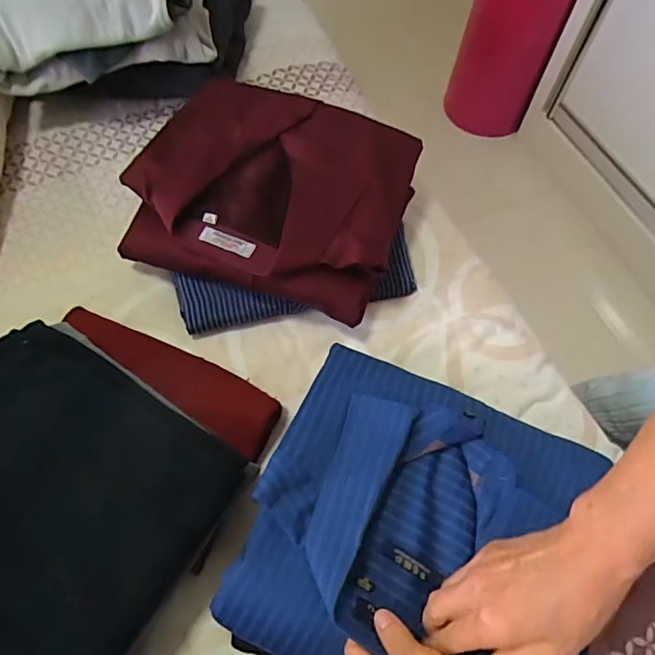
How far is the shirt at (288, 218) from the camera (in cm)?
59.3
